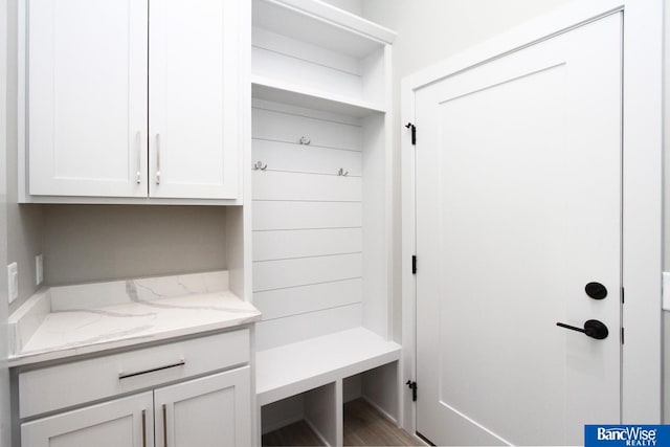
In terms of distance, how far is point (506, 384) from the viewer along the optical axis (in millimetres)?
1506

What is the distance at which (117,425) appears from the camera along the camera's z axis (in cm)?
115

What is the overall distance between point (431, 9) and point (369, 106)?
0.57 metres

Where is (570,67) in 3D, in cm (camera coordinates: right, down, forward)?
(88, -58, 126)

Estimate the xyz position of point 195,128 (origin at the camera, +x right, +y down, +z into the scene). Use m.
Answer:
(-0.58, -0.39, 1.40)

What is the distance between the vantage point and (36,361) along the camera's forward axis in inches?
40.1

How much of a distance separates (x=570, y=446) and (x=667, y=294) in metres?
0.70

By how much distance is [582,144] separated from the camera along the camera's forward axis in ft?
4.04

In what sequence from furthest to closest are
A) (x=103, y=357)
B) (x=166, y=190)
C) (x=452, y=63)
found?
(x=452, y=63) → (x=166, y=190) → (x=103, y=357)

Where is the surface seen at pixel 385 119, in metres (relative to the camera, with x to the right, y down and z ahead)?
(0.30, -0.62, 2.01)

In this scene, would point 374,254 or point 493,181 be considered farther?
point 374,254

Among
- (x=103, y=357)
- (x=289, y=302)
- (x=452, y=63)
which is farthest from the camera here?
(x=289, y=302)

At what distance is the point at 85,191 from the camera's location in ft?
4.00

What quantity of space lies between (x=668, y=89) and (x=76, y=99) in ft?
6.41

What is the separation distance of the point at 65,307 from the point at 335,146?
63.2 inches

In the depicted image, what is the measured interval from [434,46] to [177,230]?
163cm

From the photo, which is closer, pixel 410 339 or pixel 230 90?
pixel 230 90

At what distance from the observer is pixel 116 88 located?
1.26 meters

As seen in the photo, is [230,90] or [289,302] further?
[289,302]

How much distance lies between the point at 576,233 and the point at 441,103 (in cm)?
88

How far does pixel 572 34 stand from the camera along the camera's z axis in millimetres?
1249

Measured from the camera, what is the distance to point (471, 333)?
1640 mm

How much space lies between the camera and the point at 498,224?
4.96 ft
